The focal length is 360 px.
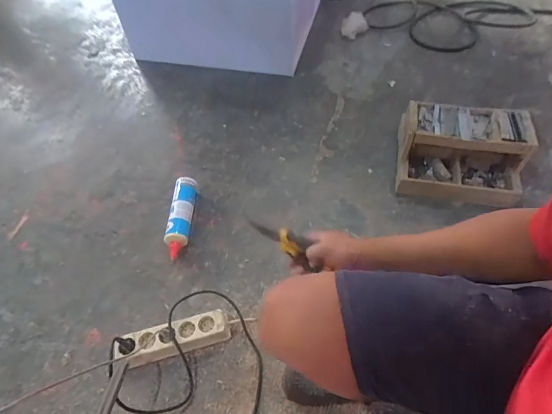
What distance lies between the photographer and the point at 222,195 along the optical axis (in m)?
1.152

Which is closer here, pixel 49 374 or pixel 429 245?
pixel 429 245

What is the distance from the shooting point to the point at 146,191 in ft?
4.045

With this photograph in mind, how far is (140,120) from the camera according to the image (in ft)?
4.822

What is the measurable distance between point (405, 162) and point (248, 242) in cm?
54.4

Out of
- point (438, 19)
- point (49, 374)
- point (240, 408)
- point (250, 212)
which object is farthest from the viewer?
point (438, 19)

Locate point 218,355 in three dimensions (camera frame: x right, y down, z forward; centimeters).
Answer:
(-13.6, 35.1, 85.9)

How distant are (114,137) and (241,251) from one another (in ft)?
2.471

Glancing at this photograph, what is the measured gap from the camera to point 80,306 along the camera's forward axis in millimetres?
958

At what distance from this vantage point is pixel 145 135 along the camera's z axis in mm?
1432

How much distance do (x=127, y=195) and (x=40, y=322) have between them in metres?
0.437

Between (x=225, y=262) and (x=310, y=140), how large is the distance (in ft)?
1.756

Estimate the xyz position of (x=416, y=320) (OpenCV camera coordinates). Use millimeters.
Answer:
(149, 120, 382)

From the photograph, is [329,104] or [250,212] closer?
[250,212]

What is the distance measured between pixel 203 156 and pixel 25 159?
668 mm

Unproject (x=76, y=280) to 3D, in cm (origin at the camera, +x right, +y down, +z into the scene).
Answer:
(-55.2, 20.4, 101.4)

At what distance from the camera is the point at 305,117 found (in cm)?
134.5

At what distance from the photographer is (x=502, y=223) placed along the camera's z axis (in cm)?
51.0

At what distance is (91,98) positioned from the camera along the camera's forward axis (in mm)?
1503

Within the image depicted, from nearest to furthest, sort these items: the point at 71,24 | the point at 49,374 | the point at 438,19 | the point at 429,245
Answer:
1. the point at 429,245
2. the point at 49,374
3. the point at 438,19
4. the point at 71,24

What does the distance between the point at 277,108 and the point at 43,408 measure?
1122 mm

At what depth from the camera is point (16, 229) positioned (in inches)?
44.69

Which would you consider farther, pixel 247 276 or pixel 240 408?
pixel 247 276
